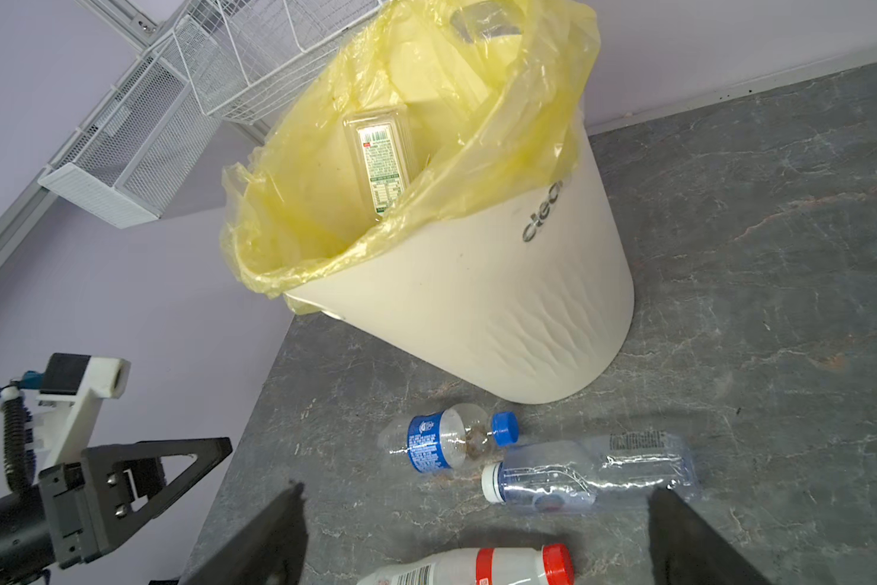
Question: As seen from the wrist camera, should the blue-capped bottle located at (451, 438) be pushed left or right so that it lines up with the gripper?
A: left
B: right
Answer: B

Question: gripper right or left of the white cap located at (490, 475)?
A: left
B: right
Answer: A

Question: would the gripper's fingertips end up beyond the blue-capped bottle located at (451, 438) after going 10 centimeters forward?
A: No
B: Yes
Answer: A

